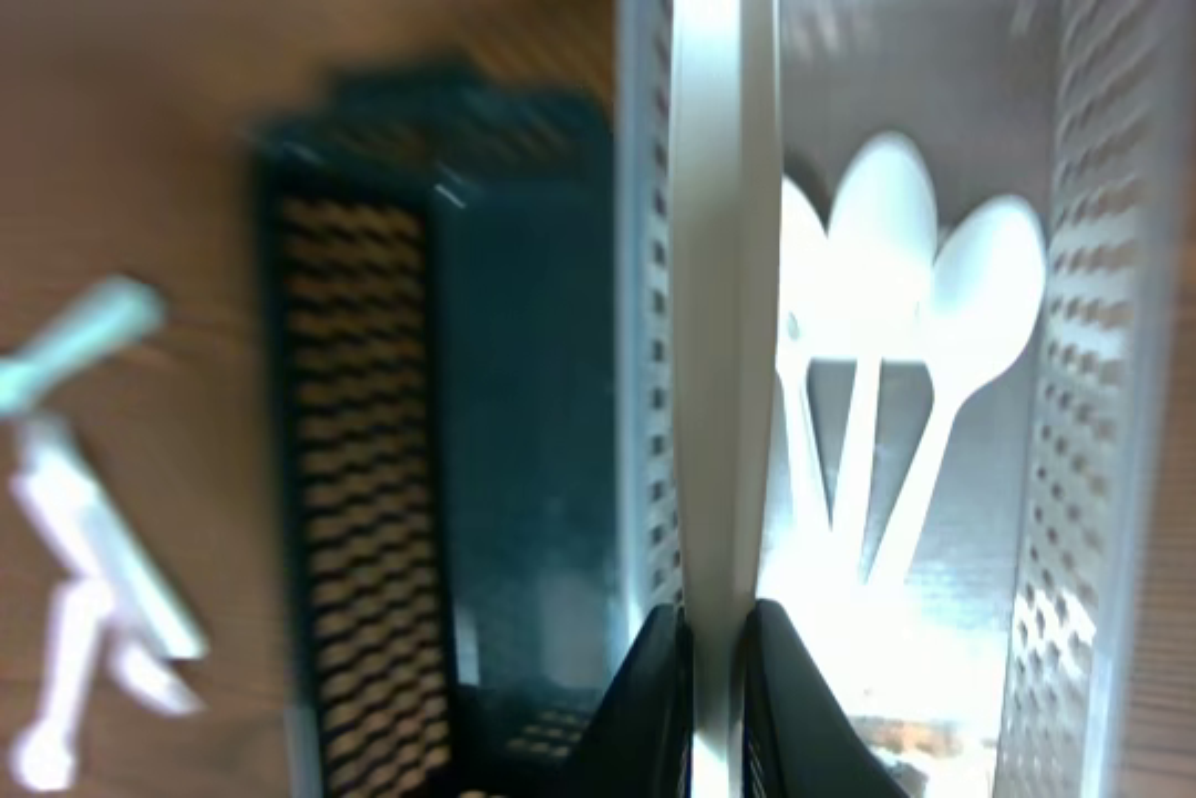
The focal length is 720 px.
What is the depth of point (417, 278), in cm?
28.3
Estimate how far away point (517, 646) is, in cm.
31.6
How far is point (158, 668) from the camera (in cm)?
39.0
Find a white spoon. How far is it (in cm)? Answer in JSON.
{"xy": [986, 280], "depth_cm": 24.1}
